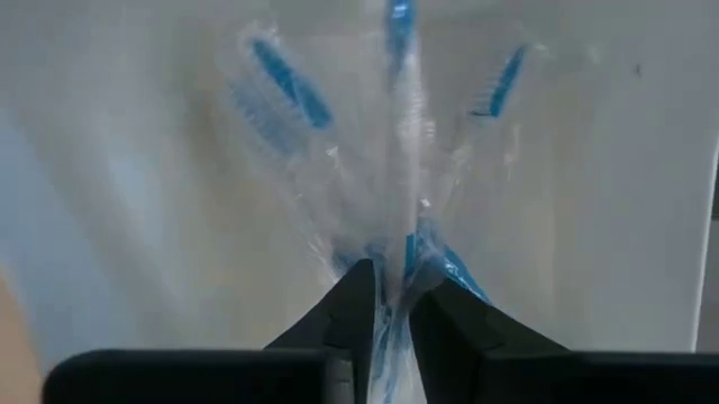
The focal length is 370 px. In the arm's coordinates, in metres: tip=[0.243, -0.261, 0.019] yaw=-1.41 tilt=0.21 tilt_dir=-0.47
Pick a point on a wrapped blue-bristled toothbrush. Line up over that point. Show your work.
Wrapped blue-bristled toothbrush: at (396, 242)
Spot straight below the gripper: (395, 268)
Offset right in the picture ≈ 0.002 m
Offset up in the picture ≈ 0.006 m
Picture right, in the arm's axes = (cos(yaw), sin(yaw)) = (cos(-1.41), sin(-1.41)) = (0.160, -0.987)
Picture up, in the arm's axes = (-sin(yaw), cos(yaw)) = (0.987, 0.160)
Move = offset right × picture right + offset up × picture up = 0.002 × (0.160, -0.987) + 0.006 × (0.987, 0.160) = (0.006, -0.001) m
New position = tip + move = (0.243, -0.261) + (0.006, -0.001) = (0.249, -0.262) m
Length of the move = √(0.006² + (-0.001)²) = 0.006 m
Lined up before moving (within 0.02 m)? 0.006 < 0.02, so yes
